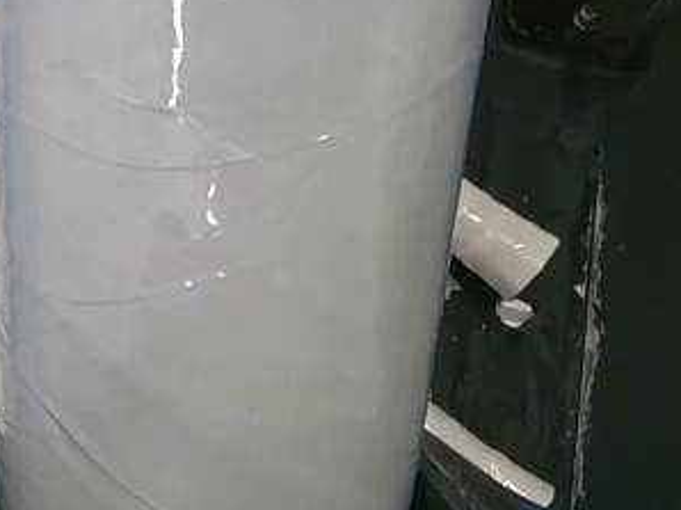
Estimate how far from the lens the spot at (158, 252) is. 89 millimetres or so.
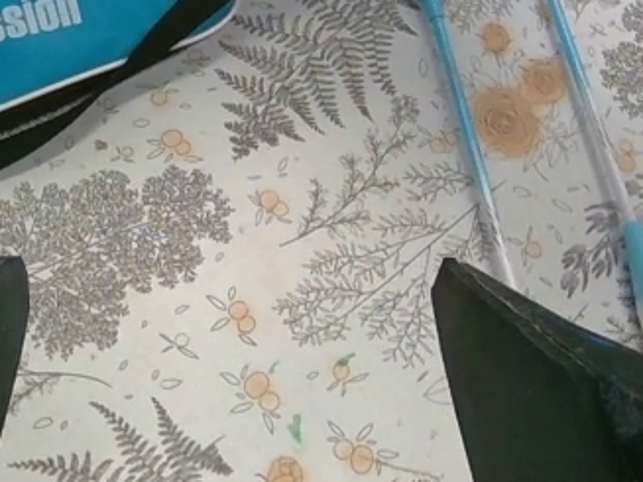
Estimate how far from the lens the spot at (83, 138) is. 382 millimetres or so.
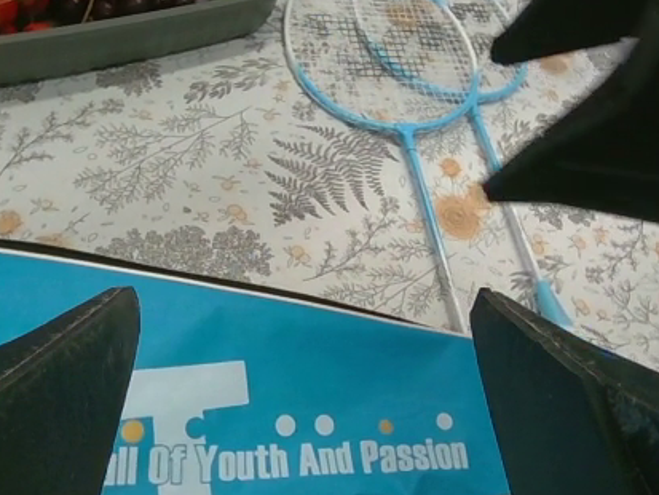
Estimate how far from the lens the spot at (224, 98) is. 550 millimetres or so.
